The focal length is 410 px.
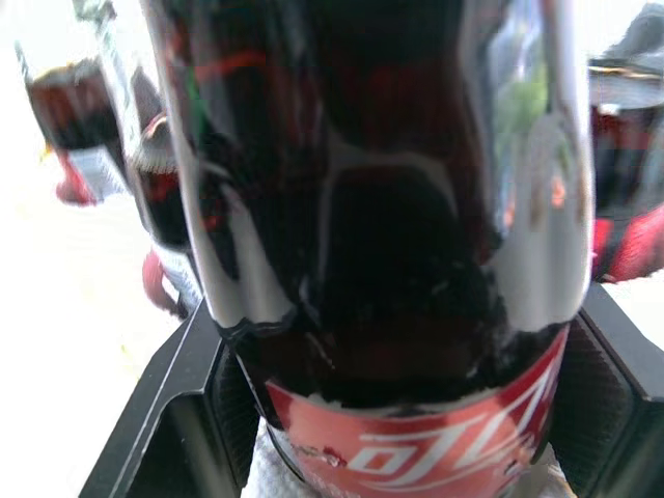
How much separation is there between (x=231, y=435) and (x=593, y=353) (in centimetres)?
5.8

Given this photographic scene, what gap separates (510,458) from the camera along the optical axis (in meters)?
0.062

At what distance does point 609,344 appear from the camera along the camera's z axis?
61 mm

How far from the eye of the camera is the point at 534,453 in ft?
0.218

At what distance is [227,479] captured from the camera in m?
0.066

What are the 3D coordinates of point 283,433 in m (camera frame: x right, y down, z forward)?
(-0.007, 0.030, 0.065)

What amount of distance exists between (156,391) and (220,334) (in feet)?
0.040

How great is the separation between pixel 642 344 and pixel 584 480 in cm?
2.3

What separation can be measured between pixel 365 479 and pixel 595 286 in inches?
1.98

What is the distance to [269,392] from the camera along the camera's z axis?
2.41 inches

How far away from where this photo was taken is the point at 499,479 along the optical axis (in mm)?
64

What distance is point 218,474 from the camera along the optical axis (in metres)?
0.065

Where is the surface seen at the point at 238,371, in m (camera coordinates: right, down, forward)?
(-0.015, 0.020, 0.067)

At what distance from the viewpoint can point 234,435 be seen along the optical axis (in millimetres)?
66

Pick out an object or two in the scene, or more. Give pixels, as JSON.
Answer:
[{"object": "cola bottle", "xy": [395, 259]}]
